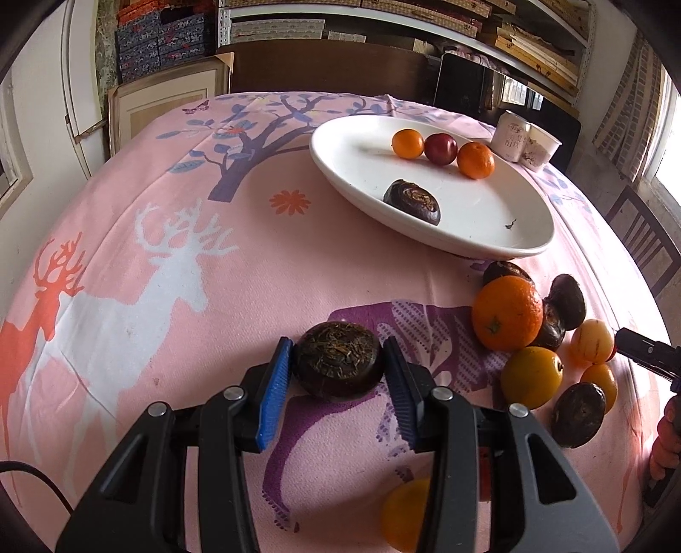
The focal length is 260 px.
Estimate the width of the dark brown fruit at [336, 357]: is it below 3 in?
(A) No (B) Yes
(B) Yes
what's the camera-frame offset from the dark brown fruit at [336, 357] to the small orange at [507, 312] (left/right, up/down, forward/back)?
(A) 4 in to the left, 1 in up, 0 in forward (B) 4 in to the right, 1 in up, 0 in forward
(B) 4 in to the right, 1 in up, 0 in forward
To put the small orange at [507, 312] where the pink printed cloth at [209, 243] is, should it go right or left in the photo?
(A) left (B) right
(A) left
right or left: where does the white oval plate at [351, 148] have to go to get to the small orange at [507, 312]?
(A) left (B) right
(B) right
